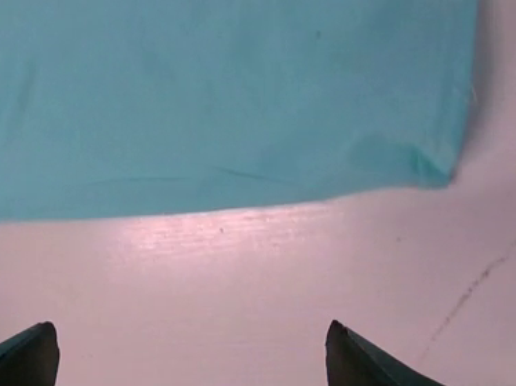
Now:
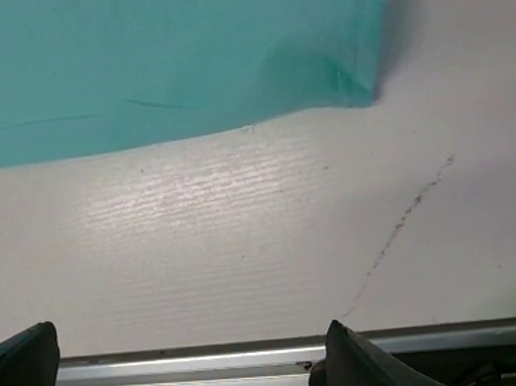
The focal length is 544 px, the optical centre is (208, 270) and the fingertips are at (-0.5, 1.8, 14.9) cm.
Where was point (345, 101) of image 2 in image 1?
[423, 184]
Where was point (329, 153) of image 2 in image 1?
[402, 227]
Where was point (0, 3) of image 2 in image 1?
[105, 74]
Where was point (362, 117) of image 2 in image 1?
[437, 198]
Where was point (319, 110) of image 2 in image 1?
[397, 190]
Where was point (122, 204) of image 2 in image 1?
[199, 259]
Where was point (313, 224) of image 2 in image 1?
[383, 289]
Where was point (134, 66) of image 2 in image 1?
[226, 139]
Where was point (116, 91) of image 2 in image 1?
[206, 159]
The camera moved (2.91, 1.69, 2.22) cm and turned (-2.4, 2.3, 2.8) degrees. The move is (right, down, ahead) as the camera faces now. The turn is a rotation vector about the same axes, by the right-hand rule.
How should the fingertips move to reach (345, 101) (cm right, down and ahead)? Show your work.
Match in image 1: (423, 184)
Lens distortion: small
Corrected for the turn = (423, 184) rotated by (2.4, -2.3, -2.8) degrees = (395, 152)
Parallax in y = 152 - 101 = 51 px
Pixels from centre = 152 - 270 = -118 px
Depth = (focal length * move down - pixels from centre * move ahead) / parallax = (544 * 1.69 - (-118) * 2.22) / 51 = (919.36 - (-261.96)) / 51 = 1181.32 / 51 = 23.2 cm
Right of the camera = (x - centre x) * depth / focal length = (345 - 208) * 23.2 / 544 = 5.8 cm
Down from the camera = (y - centre y) * depth / focal length = (101 - 270) * 23.2 / 544 = -7.2 cm
Offset = (right, down, depth) - fingertips = (5.8, -7.2, 23.2) - (-0.5, 1.8, 14.9) = (6.3, -9.0, 8.3) cm
Between the fingers? no
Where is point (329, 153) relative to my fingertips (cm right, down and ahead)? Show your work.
Match in image 1: (402, 227)
Lens distortion: small
Corrected for the turn = (402, 227) rotated by (2.4, -2.3, -2.8) degrees = (376, 196)
Parallax in x = 376 - 329 = 47 px
Pixels from centre = 376 - 208 = 168 px
Depth = (focal length * move right - pixels from centre * move ahead) / parallax = (544 * 2.91 - 168 * 2.22) / 47 = (1583.04 - 372.96) / 47 = 1210.08 / 47 = 25.7 cm
Right of the camera = (x - centre x) * depth / focal length = (329 - 208) * 25.7 / 544 = 5.7 cm
Down from the camera = (y - centre y) * depth / focal length = (153 - 270) * 25.7 / 544 = -5.5 cm
Offset = (right, down, depth) - fingertips = (5.7, -5.5, 25.7) - (-0.5, 1.8, 14.9) = (6.2, -7.3, 10.8) cm
Between the fingers? no
